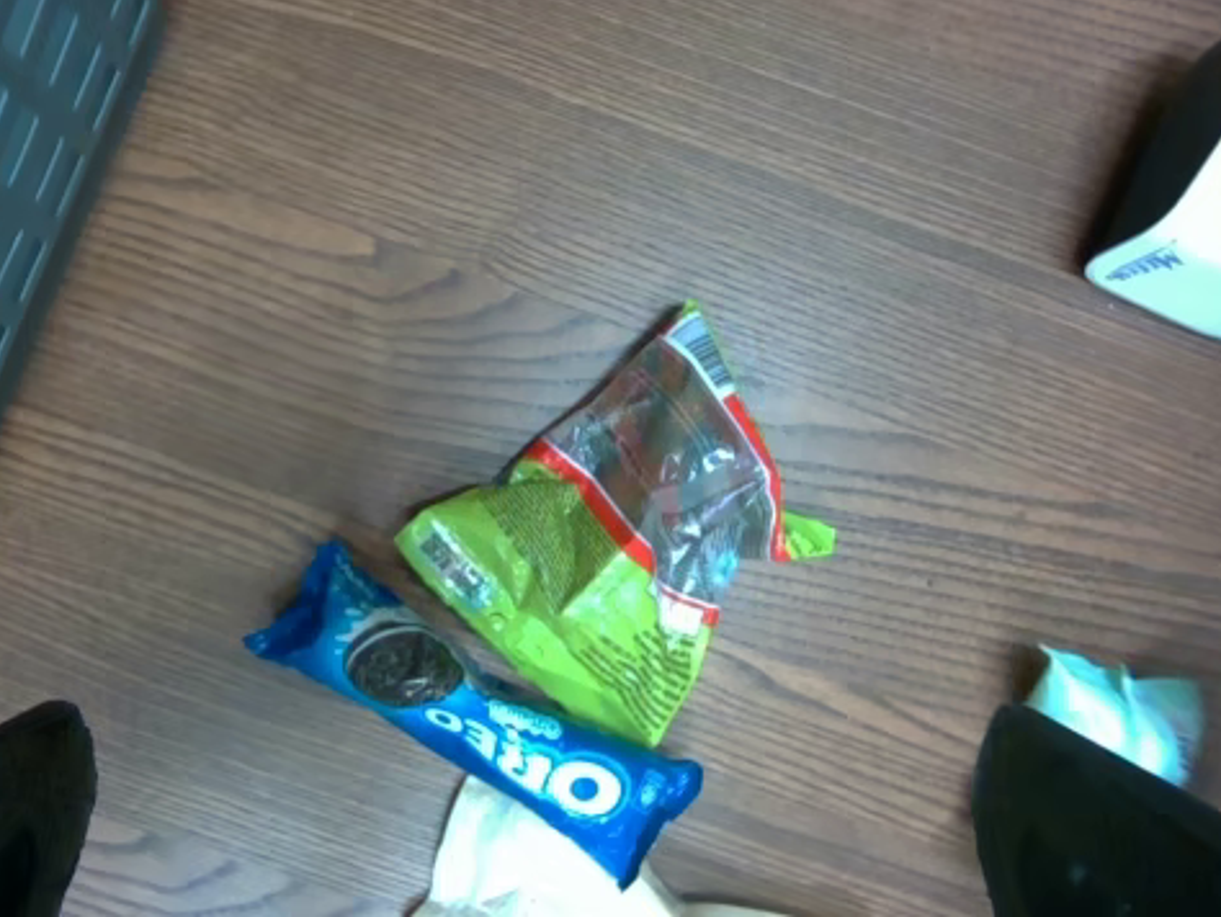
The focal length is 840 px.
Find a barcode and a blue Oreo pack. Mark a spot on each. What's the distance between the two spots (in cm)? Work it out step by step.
Barcode: at (691, 338), depth ≈ 35.1 cm
Blue Oreo pack: at (588, 779), depth ≈ 34.1 cm
Gap across the image ≈ 18.6 cm
Depth gap = 35.1 − 34.1 = 1.0 cm
Total distance = √(gap across the image² + depth gap²) = √(18.6² + 1.0²) = 18.6 cm
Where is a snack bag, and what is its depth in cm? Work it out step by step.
Location: (583, 555)
Edge pixels: (505, 655), (766, 450)
Span in the image = √((766 − 505)² + (655 − 450)²) = 332 px
True span ≈ 13.9 cm
Distance = focal length × true span / span in the image = 840 × 13.9 / 332 = 35.2 cm
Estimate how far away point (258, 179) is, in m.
0.371
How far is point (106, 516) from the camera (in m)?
0.369
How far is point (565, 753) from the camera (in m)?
0.341
